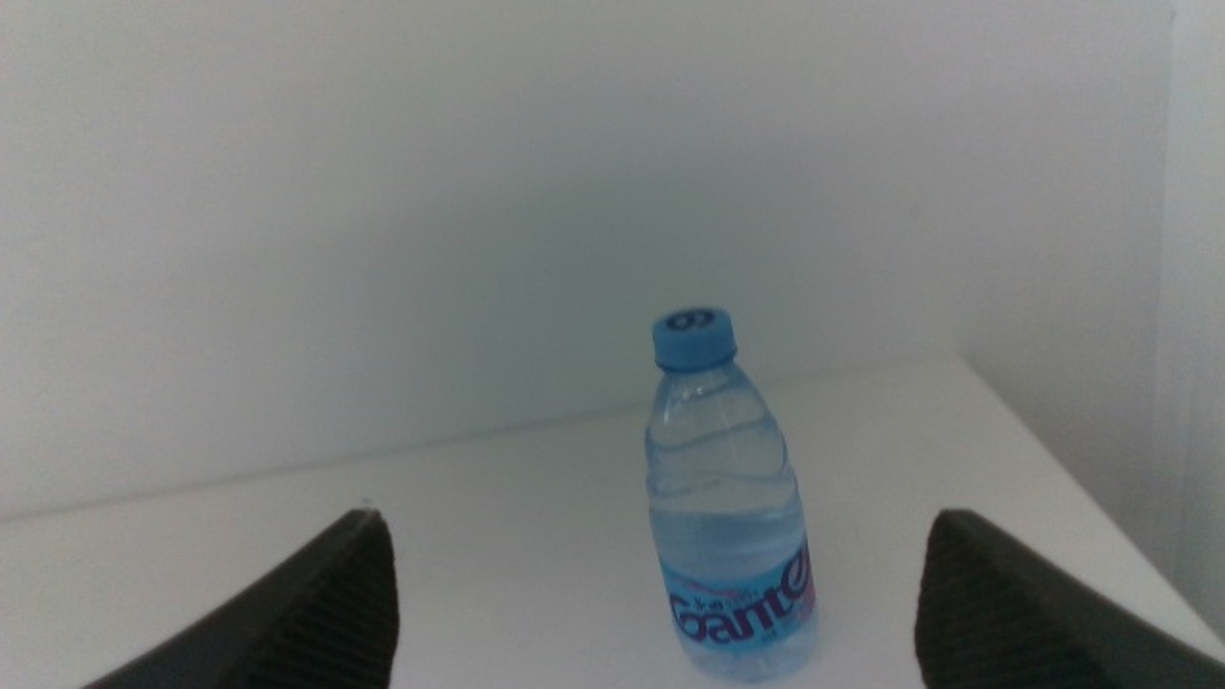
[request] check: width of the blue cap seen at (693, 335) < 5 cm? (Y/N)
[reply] Y.
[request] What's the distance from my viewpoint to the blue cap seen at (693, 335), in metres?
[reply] 0.322 m.
